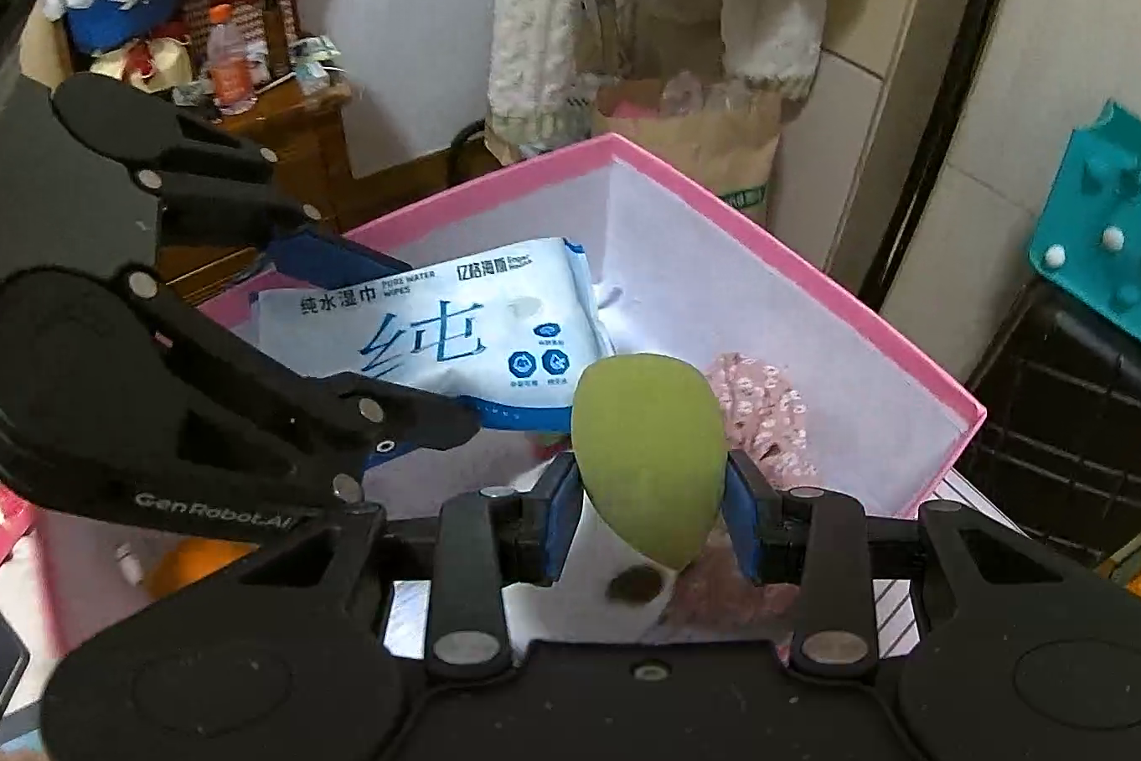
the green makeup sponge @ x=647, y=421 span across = 1.3 inches
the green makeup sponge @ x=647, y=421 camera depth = 5.6 inches
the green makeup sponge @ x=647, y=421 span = 1.9 inches
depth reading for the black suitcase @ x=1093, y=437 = 24.2 inches
